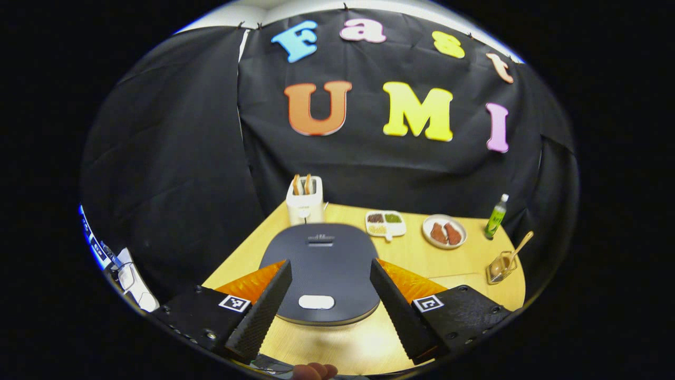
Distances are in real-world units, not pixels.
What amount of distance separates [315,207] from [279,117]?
53.4cm

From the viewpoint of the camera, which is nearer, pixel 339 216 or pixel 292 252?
pixel 292 252

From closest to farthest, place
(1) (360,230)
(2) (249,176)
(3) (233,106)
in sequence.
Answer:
(1) (360,230)
(3) (233,106)
(2) (249,176)

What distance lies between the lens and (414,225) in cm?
57.5

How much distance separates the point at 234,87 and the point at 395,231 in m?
1.033

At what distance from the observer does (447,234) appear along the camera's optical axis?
0.488 meters

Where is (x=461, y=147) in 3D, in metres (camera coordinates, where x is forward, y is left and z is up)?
(0.577, -0.558, 0.231)

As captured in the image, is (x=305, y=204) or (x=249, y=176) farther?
(x=249, y=176)

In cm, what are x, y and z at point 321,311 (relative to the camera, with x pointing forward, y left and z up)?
(15.7, 1.9, -16.3)

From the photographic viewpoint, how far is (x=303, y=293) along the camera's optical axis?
0.184 metres

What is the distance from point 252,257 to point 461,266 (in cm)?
64.6

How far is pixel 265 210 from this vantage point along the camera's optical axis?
93.0cm

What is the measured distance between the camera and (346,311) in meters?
0.156

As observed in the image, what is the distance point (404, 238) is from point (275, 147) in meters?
0.710

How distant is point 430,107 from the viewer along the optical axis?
546 millimetres

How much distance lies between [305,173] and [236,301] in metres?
0.745

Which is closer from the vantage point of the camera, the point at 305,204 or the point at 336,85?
the point at 305,204

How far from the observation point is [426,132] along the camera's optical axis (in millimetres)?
602

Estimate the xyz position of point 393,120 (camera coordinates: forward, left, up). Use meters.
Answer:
(0.613, -0.232, 0.341)

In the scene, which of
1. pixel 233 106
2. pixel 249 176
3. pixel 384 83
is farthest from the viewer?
pixel 249 176

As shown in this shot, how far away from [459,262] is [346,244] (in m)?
0.405

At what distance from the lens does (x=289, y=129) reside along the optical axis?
0.705 metres

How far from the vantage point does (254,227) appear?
2.917 ft
